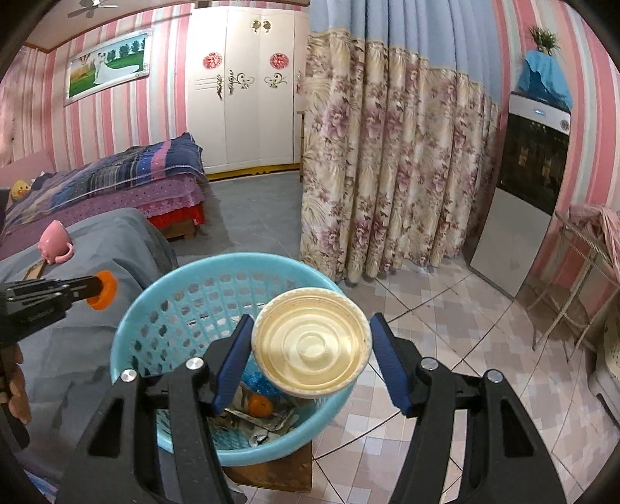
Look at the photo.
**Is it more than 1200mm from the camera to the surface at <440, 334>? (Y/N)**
N.

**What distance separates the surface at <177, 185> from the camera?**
1084mm.

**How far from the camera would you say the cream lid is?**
113mm.

